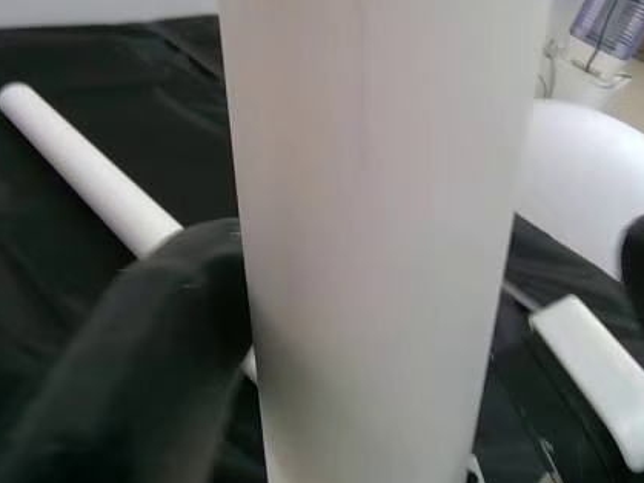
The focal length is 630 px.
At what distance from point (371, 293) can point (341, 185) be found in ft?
0.044

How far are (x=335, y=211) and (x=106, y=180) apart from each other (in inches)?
14.28

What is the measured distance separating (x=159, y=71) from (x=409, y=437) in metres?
0.530

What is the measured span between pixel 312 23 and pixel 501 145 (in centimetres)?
2.3

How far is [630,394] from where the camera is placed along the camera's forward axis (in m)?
0.128

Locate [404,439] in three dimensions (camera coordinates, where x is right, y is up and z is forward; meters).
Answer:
(0.011, -0.026, 0.084)

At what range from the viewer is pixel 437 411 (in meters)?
0.084

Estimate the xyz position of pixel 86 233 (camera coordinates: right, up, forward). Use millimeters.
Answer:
(-139, 6, 389)

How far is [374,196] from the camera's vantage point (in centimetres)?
6.6

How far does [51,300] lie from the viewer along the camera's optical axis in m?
0.347

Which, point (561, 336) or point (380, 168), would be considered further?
point (561, 336)

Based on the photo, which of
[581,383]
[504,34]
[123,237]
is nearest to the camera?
[504,34]

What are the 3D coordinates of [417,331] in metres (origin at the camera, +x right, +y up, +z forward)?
(0.011, -0.011, 0.074)

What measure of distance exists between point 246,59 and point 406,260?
0.028 meters

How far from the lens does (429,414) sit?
84mm

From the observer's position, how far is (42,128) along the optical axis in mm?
431

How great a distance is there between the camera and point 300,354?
8.0cm

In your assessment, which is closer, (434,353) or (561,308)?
(434,353)

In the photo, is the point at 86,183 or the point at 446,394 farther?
the point at 86,183

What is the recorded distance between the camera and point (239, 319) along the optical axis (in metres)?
0.086

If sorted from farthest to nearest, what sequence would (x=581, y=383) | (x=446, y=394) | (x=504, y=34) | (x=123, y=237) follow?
1. (x=123, y=237)
2. (x=581, y=383)
3. (x=446, y=394)
4. (x=504, y=34)

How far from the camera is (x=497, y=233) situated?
0.072 meters

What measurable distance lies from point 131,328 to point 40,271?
0.319 m
